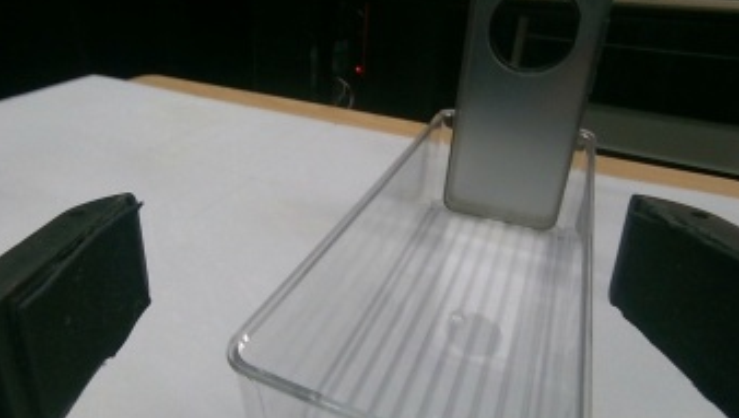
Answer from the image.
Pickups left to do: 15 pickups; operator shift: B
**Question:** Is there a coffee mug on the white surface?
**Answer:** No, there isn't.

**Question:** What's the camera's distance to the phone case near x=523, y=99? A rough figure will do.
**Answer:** I'd say 12 inches.

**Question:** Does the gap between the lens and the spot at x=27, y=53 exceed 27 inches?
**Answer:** yes

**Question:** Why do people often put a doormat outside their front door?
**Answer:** It lets people wipe dirt off their shoes before they come inside.

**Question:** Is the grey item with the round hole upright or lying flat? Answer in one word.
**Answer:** Upright

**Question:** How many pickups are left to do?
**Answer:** There are 15 pickups left to do.

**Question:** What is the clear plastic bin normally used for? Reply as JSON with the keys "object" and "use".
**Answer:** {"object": "clear plastic bin", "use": "storing and organizing small items"}

